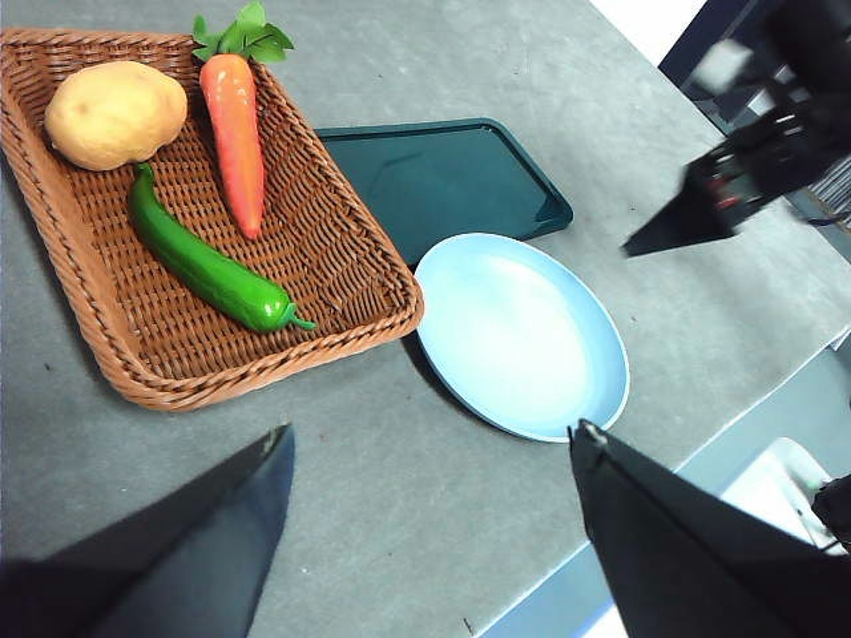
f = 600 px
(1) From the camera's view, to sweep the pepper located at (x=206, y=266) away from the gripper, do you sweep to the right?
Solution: no
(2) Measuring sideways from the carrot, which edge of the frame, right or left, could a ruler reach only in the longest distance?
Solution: right
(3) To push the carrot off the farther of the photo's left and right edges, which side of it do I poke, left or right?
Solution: left
